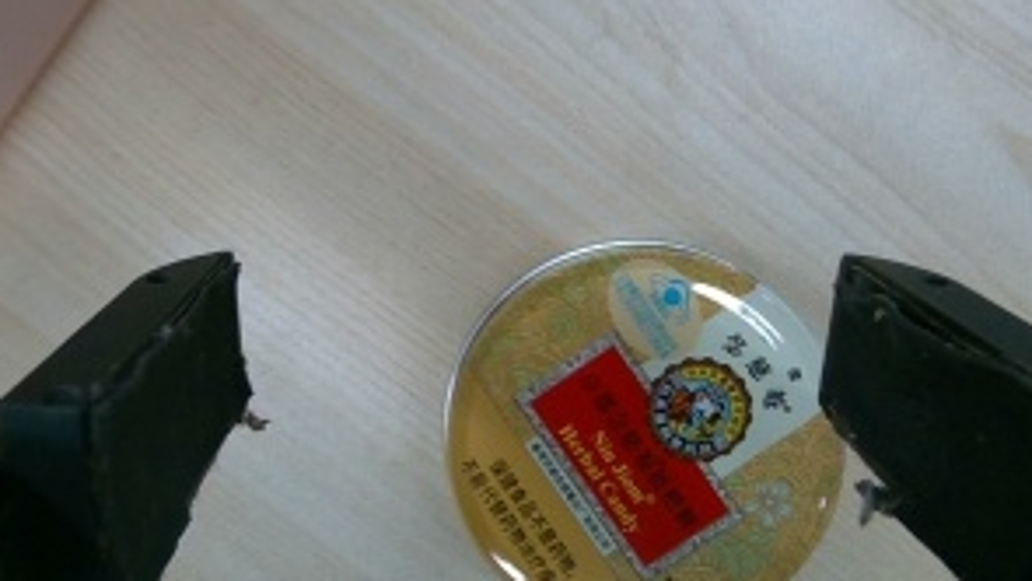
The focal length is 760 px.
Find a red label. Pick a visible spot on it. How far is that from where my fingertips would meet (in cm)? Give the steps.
Where the fingertips would meet: pixel (524, 288), depth ≈ 11.2 cm
Red label: pixel (652, 488), depth ≈ 13.3 cm
Forward = object depth - fingertip depth = 13.3 - 11.2 = 2.1 cm
Right of the fingertips ≈ 2.4 cm
Down from the fingertips ≈ 3.6 cm
Straight-line distance = sqrt(forward^2 + right^2 + down^2) = sqrt(2.1^2 + 2.4^2 + 3.6^2) = 4.8 cm
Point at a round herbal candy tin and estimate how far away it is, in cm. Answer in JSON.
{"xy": [641, 442], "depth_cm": 13.3}
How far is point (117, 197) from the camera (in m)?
0.16
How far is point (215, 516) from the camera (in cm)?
16.1
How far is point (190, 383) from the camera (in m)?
0.08
